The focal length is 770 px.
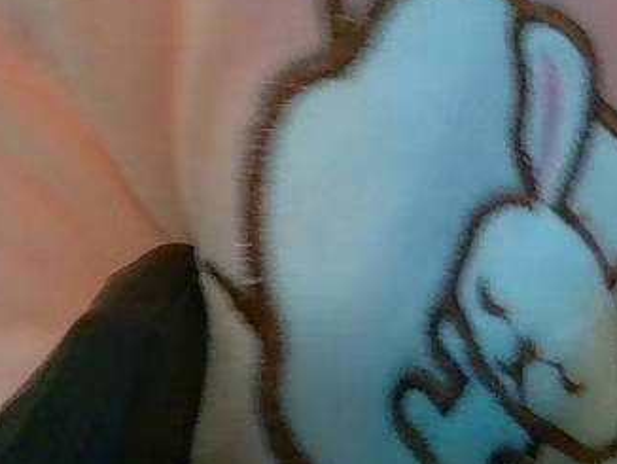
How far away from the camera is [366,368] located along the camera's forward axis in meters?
0.082

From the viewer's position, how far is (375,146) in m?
0.083

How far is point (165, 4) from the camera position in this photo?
0.281ft

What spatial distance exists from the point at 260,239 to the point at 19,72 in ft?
0.133

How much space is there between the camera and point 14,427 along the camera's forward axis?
0.225 feet

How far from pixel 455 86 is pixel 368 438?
0.040 meters

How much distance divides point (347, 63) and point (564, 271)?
0.122ft

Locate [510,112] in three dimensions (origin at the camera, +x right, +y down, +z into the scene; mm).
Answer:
(24, -14, 90)

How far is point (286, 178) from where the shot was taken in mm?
82

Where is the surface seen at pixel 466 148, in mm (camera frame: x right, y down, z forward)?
(18, -9, 86)

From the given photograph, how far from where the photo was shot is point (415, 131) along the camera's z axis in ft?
0.274

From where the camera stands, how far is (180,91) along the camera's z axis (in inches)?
3.44

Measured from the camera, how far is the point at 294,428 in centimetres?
8.2

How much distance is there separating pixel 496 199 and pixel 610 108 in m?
0.023

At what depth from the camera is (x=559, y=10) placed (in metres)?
0.093

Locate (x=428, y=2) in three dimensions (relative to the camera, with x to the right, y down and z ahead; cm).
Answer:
(1.3, -2.5, 8.4)
